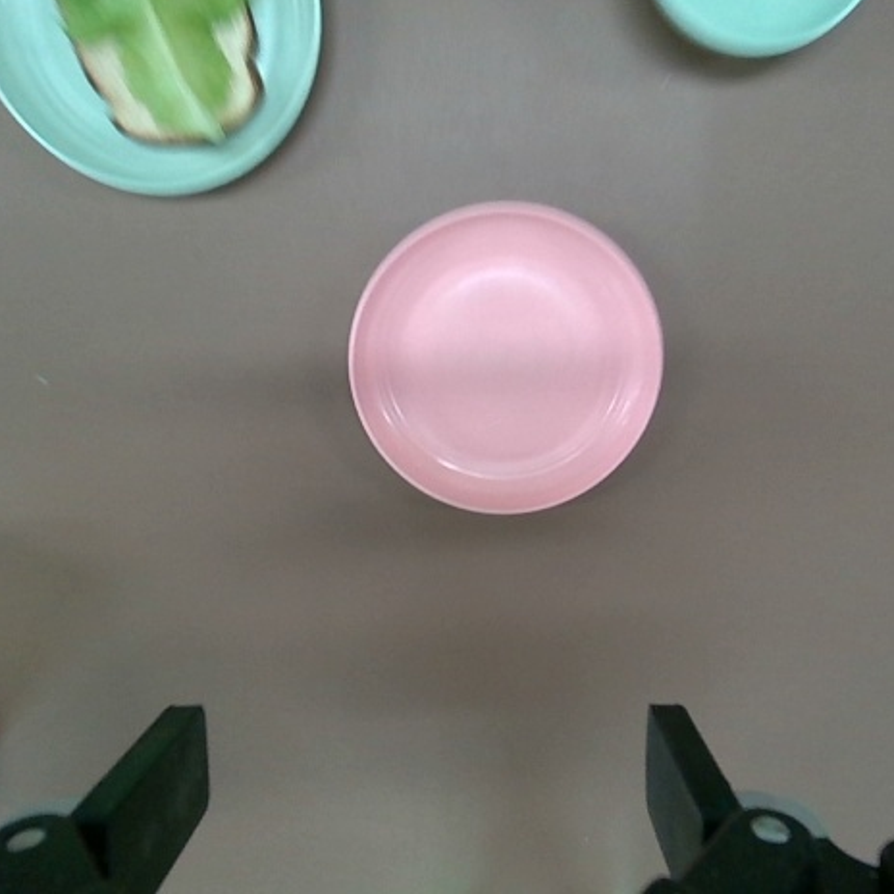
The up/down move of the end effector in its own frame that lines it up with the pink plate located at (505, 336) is 4.0in up.
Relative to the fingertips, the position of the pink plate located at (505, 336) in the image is higher.
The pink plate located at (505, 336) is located 13.9in from the end effector's fingertips.
